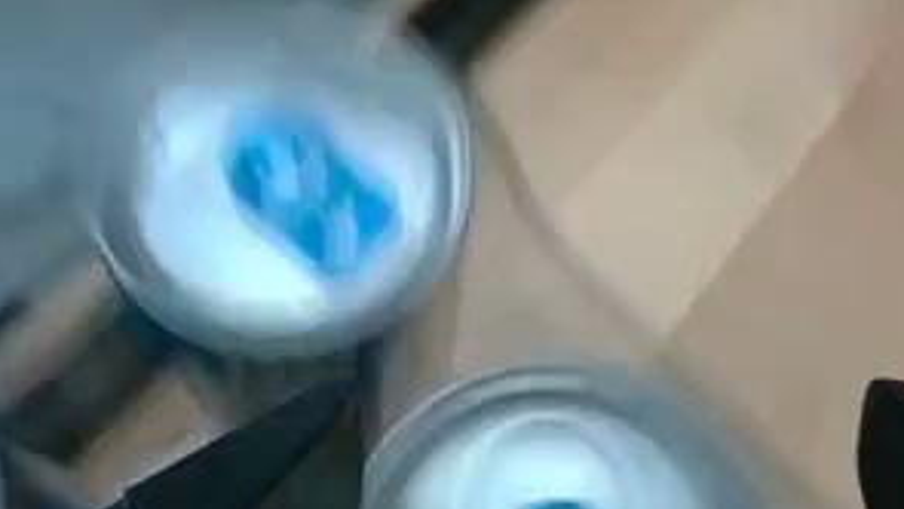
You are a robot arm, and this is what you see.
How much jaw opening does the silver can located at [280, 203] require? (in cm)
4.7 centimetres

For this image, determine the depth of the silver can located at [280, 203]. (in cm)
12.7 centimetres

